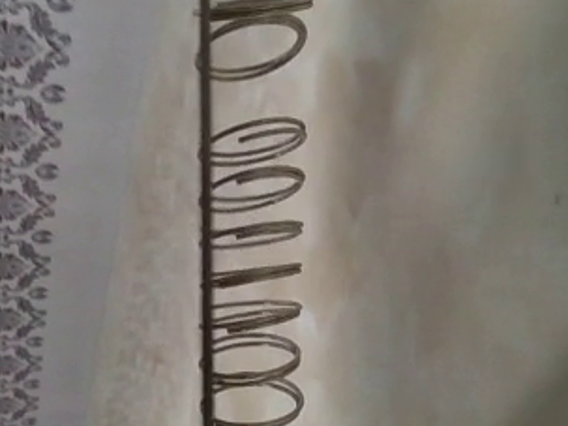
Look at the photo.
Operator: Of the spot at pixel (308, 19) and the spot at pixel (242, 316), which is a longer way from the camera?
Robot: The spot at pixel (242, 316)
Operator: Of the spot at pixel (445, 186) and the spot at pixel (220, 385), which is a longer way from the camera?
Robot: The spot at pixel (220, 385)
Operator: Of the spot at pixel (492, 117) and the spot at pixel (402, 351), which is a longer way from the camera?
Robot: The spot at pixel (402, 351)
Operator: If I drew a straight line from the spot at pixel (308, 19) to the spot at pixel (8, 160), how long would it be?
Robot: 12.0 inches
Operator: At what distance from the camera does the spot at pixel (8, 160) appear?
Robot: 18.2 inches
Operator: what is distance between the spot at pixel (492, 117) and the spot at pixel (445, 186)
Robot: 0.8 inches
